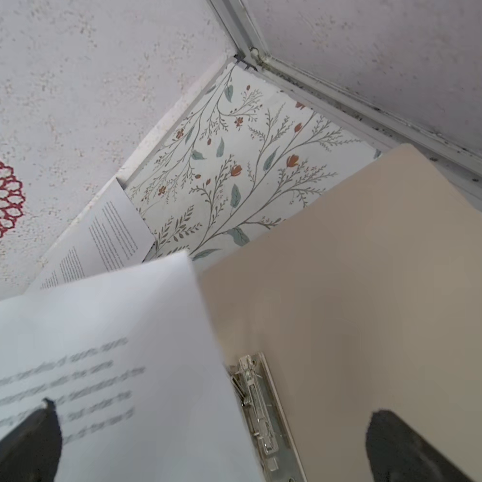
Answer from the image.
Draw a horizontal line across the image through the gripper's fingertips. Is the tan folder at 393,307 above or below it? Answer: The tan folder at 393,307 appears above the gripper's fingertips in the image.
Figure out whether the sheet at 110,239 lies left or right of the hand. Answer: Looks like left.
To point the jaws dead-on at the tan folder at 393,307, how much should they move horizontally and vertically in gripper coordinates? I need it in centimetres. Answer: Go 14.1 centimetres right and 6.7 centimetres down.
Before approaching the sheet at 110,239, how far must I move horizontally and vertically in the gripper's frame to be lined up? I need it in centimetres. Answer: Aligning the claw with the sheet at 110,239 in gripper coordinates takes 15.9 centimetres left and 13.4 centimetres down.
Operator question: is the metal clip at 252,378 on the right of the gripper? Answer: Yes.
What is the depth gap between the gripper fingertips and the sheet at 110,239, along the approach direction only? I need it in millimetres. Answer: About 398 millimetres along the axis.
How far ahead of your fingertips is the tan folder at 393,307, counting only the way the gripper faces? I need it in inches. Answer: 5.6 inches forward.
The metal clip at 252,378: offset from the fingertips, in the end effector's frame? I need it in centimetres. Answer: You'd move 3.5 centimetres right, 14.1 centimetres down and 14.5 centimetres forward.
